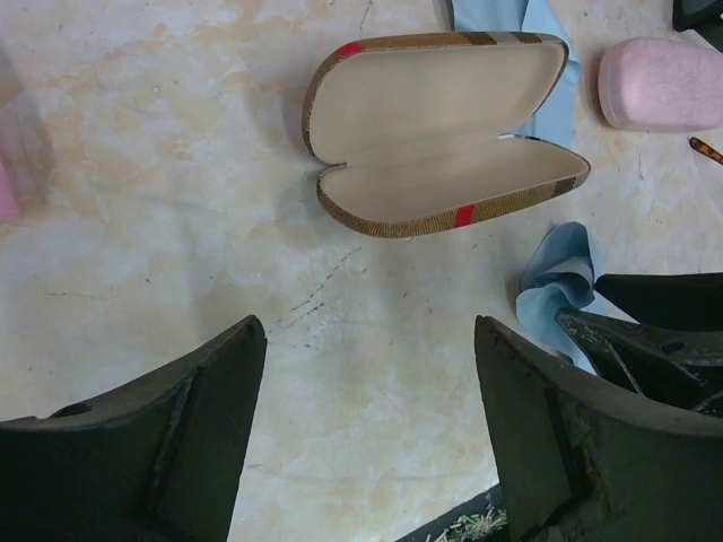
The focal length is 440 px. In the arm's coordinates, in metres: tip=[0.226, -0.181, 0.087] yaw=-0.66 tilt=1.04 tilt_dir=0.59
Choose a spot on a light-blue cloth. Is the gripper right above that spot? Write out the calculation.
Light-blue cloth: at (503, 16)
Going straight down, the gripper lands at: (299, 323)
Gap right in the image ≈ 0.132 m
Gap up in the image ≈ 0.196 m
Image right, in the arm's axes = (cos(yaw), sin(yaw)) = (cos(-0.66), sin(-0.66)) = (0.790, -0.613)
Image up, in the arm's axes = (-sin(yaw), cos(yaw)) = (0.613, 0.790)
Move = gap right × image right + gap up × image up = 0.132 × (0.790, -0.613) + 0.196 × (0.613, 0.790) = (0.224, 0.074) m
Goal = tip + move = (0.226, -0.181) + (0.224, 0.074) = (0.450, -0.107) m
Distance to move = √(0.224² + 0.074²) = 0.236 m
Lined up (within 0.02 m)? 0.236 ≥ 0.02, so no
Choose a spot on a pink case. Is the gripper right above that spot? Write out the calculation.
Pink case: at (661, 85)
Going straight down, the gripper lands at: (299, 323)
Gap right in the image ≈ 0.251 m
Gap up in the image ≈ 0.163 m
Image right, in the arm's axes = (cos(yaw), sin(yaw)) = (cos(-0.66), sin(-0.66)) = (0.790, -0.613)
Image up, in the arm's axes = (-sin(yaw), cos(yaw)) = (0.613, 0.790)
Move = gap right × image right + gap up × image up = 0.251 × (0.790, -0.613) + 0.163 × (0.613, 0.790) = (0.298, -0.025) m
Goal = tip + move = (0.226, -0.181) + (0.298, -0.025) = (0.524, -0.206) m
Distance to move = √(0.298² + (-0.025)²) = 0.299 m
Lined up (within 0.02 m)? 0.299 ≥ 0.02, so no
